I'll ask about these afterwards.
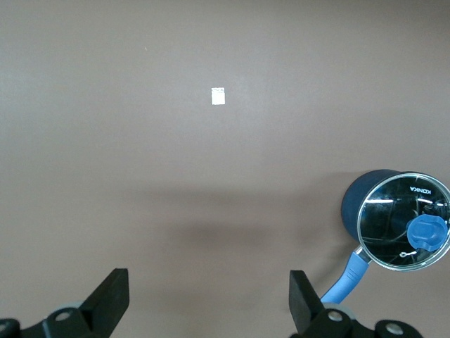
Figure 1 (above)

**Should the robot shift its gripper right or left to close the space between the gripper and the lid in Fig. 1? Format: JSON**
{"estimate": "right"}

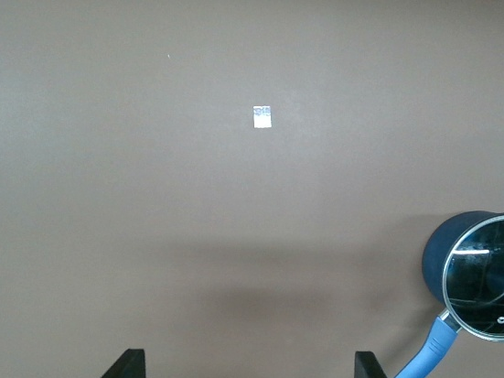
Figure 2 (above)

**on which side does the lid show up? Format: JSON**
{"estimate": "right"}

